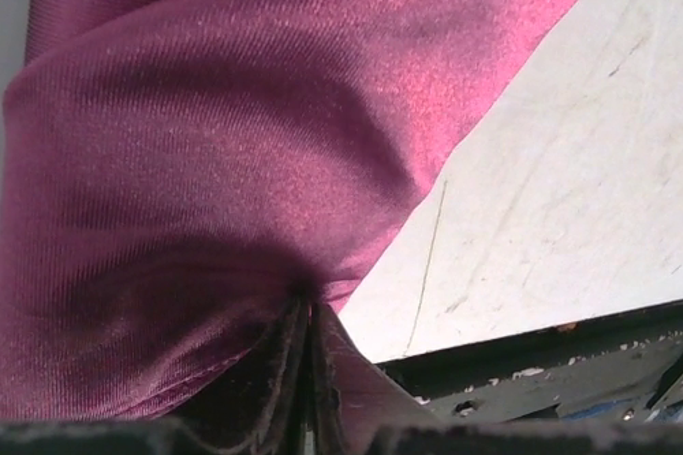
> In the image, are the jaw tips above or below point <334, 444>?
Above
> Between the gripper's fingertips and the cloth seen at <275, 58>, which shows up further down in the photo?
The gripper's fingertips
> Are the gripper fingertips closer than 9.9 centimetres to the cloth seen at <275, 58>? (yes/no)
Yes
